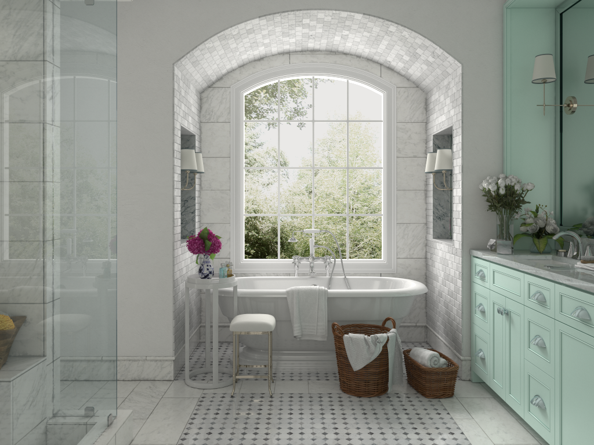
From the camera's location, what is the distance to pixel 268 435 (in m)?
3.41

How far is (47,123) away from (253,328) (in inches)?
92.0

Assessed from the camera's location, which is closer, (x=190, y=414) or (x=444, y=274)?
(x=190, y=414)

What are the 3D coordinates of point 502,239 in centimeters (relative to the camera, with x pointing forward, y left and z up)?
(418, -167, -32)

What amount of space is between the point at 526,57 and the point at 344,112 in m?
6.47

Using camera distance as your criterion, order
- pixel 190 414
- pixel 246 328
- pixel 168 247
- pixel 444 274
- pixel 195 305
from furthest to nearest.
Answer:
pixel 195 305 > pixel 444 274 > pixel 168 247 > pixel 246 328 > pixel 190 414

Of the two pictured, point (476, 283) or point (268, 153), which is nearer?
point (476, 283)

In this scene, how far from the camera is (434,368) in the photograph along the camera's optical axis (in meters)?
4.00

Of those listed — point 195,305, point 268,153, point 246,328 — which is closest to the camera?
point 246,328

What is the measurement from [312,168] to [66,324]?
3.54m

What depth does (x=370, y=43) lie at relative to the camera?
16.8 ft

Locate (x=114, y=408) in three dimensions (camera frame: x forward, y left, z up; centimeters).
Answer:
(321, 114, -130)

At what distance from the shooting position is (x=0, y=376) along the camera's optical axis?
77.9 inches

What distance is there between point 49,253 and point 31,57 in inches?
34.4

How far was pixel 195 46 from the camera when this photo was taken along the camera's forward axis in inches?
175

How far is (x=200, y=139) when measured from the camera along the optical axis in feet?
18.6

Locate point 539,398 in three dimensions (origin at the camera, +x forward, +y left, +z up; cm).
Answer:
(318, -150, -123)

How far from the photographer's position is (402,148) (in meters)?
5.67

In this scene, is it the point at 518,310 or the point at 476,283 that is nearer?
the point at 518,310

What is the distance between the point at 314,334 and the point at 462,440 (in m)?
1.53

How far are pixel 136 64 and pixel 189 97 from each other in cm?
72

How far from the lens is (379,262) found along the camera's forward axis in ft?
18.6

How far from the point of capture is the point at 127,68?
4457mm
